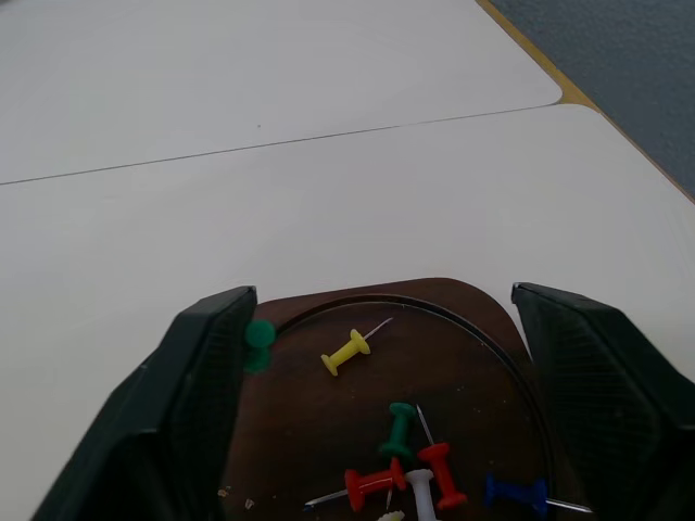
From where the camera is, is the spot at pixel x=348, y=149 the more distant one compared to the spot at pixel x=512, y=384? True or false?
true
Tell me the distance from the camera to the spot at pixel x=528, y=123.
~25.0 cm
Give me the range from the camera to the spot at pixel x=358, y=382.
~14.9 cm
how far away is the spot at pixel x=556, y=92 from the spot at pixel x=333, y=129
~14.6 cm
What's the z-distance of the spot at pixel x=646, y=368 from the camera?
~6.3 cm
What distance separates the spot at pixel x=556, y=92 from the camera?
~27.0 cm
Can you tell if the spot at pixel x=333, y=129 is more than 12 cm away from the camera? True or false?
true
